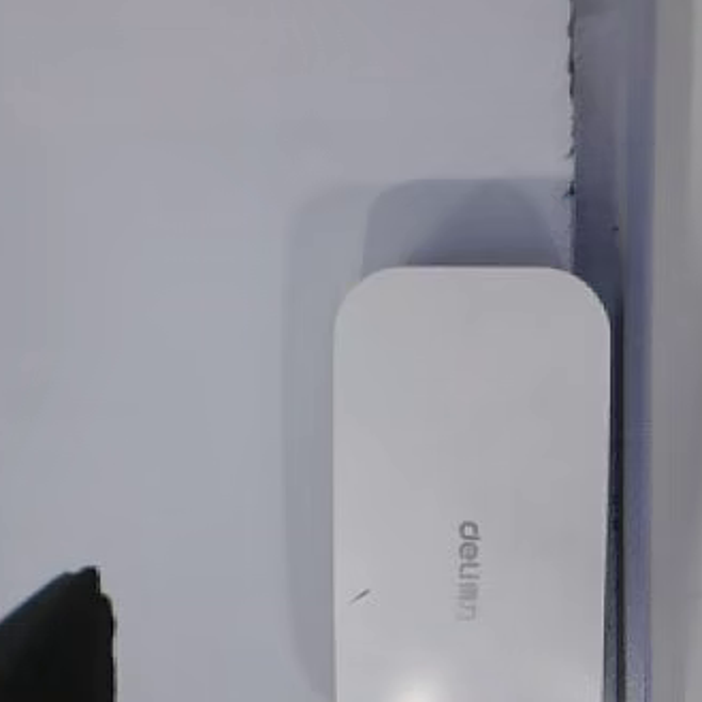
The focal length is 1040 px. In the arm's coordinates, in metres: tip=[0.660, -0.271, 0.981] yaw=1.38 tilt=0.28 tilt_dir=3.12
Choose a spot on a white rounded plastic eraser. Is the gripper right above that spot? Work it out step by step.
White rounded plastic eraser: at (468, 368)
Spot straight below the gripper: (424, 437)
Gap right in the picture ≈ 0.010 m
Gap up in the picture ≈ 0.016 m
Picture right, in the arm's axes = (cos(yaw), sin(yaw)) = (cos(1.38), sin(1.38)) = (0.190, 0.982)
Picture up, in the arm's axes = (-sin(yaw), cos(yaw)) = (-0.982, 0.190)
Move = gap right × picture right + gap up × picture up = 0.010 × (0.190, 0.982) + 0.016 × (-0.982, 0.190) = (-0.014, 0.013) m
Target = tip + move = (0.660, -0.271) + (-0.014, 0.013) = (0.646, -0.258) m
Distance to move = √((-0.014)² + 0.013²) = 0.019 m
Lined up (within 0.02 m)? 0.019 < 0.02, so yes
